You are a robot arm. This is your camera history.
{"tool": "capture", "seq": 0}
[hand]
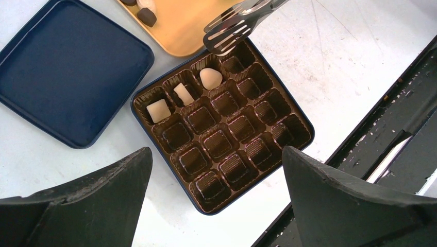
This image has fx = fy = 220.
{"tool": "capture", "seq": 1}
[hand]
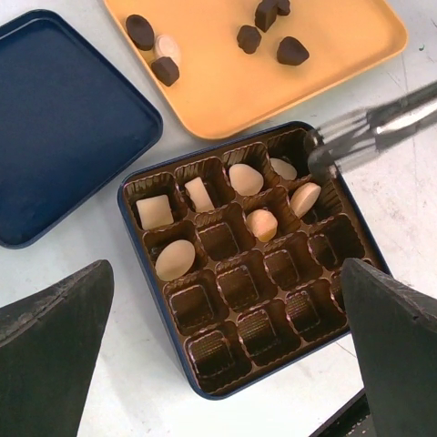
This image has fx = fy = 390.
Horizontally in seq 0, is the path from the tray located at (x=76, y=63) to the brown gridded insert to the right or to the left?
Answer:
Right
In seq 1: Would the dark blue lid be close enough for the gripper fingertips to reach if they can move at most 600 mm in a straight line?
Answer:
Yep
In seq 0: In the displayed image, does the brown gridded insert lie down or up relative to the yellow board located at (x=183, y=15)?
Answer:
Down
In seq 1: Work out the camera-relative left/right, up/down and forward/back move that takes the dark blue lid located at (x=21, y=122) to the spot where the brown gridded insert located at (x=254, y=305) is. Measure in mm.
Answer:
Right: 213 mm, down: 159 mm and back: 44 mm
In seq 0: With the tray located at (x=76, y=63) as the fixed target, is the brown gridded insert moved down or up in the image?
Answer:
Up
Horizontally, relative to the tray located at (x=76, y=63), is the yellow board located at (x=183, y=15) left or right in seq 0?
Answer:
Right
